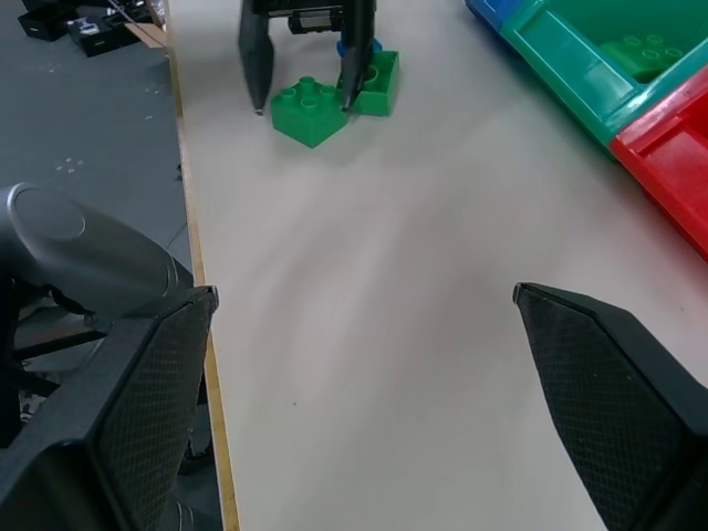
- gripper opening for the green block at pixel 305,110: 38 millimetres
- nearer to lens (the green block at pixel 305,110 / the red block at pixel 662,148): The red block
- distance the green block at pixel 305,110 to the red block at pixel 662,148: 172 millimetres
